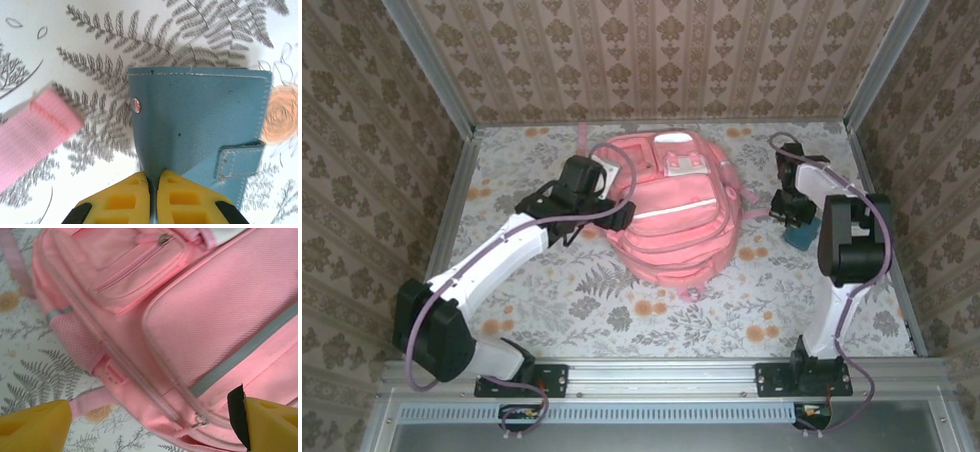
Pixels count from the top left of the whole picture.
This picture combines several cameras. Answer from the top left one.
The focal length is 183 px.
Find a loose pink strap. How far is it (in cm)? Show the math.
Location: (32, 133)
Endpoints: (11, 118), (43, 158)
Apparent size = √((43 - 11)² + (158 - 118)²) = 51 px
Actual size ≈ 2.6 cm
Depth = focal length × actual size / apparent size = 183 × 2.6 / 51 = 9.3 cm
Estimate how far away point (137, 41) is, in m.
0.095
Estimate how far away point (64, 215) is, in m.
0.114
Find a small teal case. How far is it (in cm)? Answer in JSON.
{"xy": [196, 121], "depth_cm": 9.3}
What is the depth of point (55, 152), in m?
0.103
